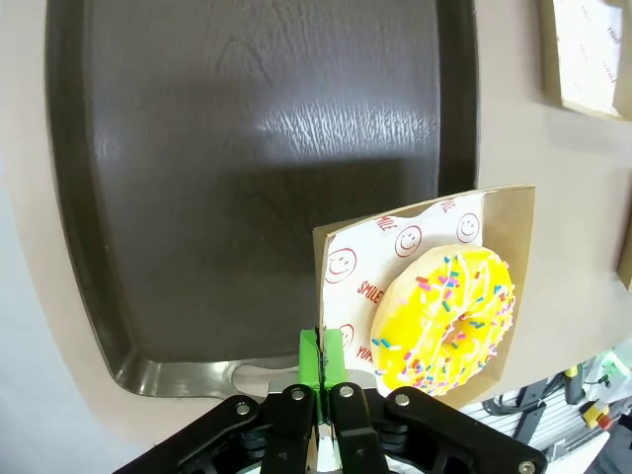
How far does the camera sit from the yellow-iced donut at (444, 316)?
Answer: The camera is 168 mm from the yellow-iced donut at (444, 316).
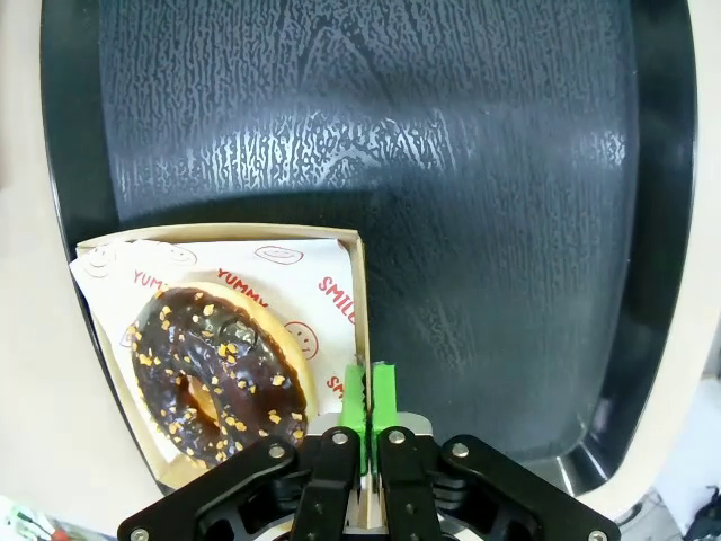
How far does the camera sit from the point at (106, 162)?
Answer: The camera is 160 mm from the point at (106, 162).
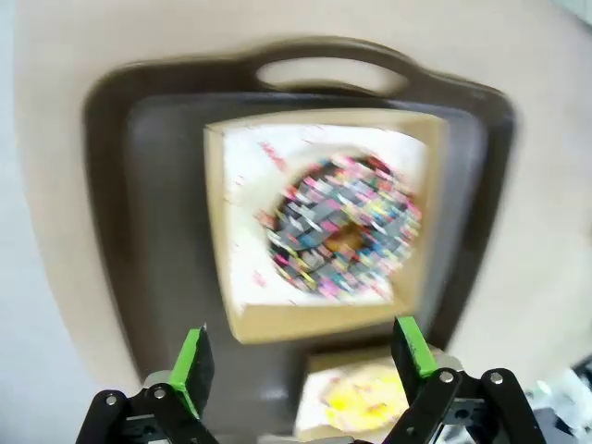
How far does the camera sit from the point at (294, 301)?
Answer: The camera is 242 mm from the point at (294, 301).
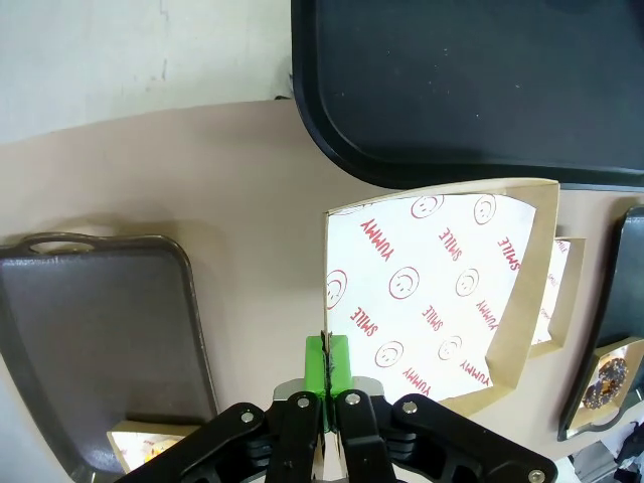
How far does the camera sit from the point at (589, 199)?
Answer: The camera is 342 mm from the point at (589, 199).
